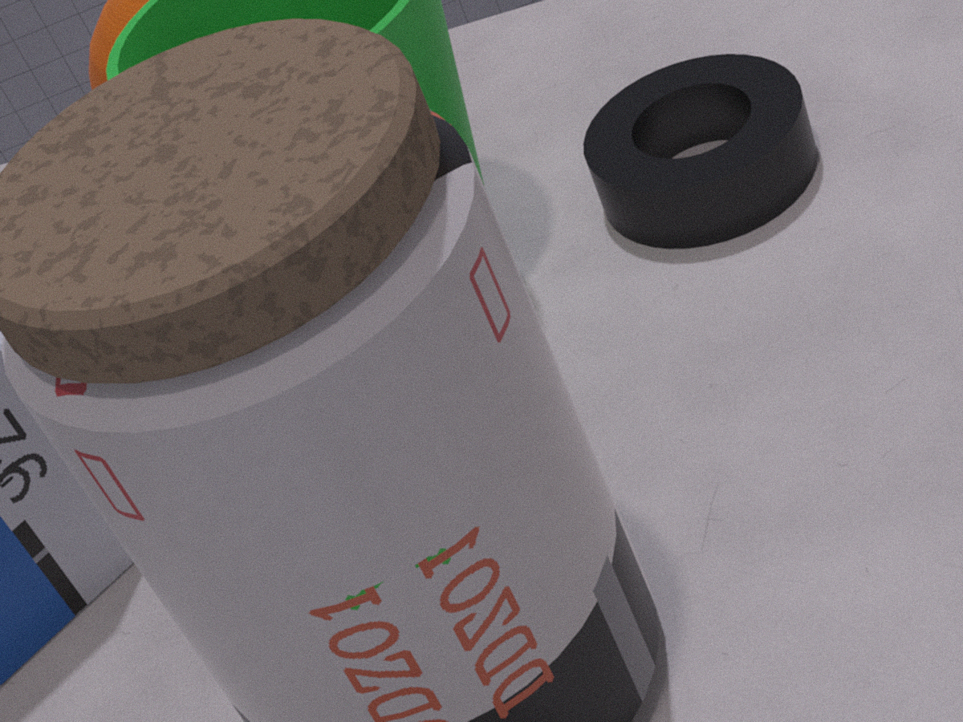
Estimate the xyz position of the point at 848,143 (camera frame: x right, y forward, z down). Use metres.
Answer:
(0.096, 0.455, -0.057)

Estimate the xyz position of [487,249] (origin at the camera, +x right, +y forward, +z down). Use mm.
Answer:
(1, 280, -18)

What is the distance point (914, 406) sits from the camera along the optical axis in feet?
1.24

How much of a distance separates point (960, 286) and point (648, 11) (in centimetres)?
17.4

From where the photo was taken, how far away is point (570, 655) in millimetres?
314

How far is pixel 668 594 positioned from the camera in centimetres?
36.3

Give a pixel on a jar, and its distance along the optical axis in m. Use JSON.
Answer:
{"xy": [317, 390], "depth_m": 0.258}

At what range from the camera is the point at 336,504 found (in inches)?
10.66

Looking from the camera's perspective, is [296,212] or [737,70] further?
[737,70]

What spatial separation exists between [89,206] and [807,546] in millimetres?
167

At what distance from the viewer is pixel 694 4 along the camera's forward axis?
20.92 inches

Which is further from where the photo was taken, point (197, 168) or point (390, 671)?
point (390, 671)

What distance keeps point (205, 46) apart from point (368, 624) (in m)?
0.10

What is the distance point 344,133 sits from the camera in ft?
0.87

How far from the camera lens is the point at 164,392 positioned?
25.9cm

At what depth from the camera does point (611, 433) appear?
1.325ft

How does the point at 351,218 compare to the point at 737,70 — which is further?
the point at 737,70
